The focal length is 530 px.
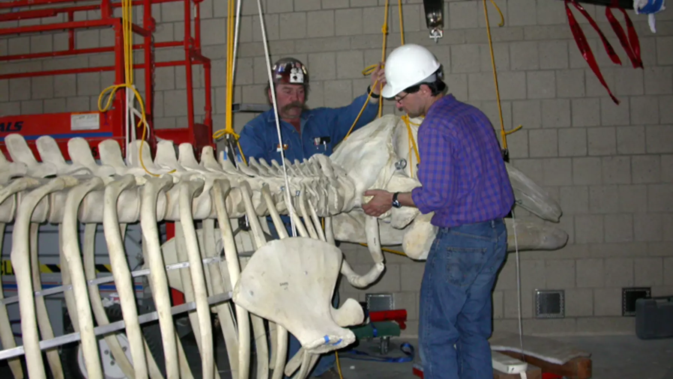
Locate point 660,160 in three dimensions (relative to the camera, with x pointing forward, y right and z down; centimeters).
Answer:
(496, 304, -27)

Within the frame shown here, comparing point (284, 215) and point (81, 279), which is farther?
point (284, 215)

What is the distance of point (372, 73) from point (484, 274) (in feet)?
5.43

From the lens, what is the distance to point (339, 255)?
238 centimetres

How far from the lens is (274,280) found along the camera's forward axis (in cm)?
212

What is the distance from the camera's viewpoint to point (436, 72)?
2.96 m

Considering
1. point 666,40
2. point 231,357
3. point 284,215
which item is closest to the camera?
point 231,357

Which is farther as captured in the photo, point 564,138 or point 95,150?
point 564,138

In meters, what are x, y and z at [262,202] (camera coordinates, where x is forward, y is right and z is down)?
(2.65, -0.37, 0.07)

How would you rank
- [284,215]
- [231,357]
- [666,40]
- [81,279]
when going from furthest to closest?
[666,40] → [284,215] → [231,357] → [81,279]

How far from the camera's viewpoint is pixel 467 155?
264 centimetres

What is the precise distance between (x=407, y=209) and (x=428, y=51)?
95 centimetres

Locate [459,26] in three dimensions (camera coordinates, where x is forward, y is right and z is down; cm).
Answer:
(503, 117, -155)

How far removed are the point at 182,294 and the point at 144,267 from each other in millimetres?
1187

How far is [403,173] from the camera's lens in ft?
11.0

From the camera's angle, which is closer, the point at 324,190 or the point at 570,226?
the point at 324,190

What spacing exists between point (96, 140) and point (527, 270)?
3.92m

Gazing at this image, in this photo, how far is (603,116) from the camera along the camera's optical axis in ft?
16.4

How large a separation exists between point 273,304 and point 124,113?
2.40m

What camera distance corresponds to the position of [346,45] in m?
5.09

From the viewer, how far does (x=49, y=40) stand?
5562 mm

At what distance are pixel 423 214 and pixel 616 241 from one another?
8.92 ft

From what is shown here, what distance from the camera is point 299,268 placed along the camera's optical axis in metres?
2.21
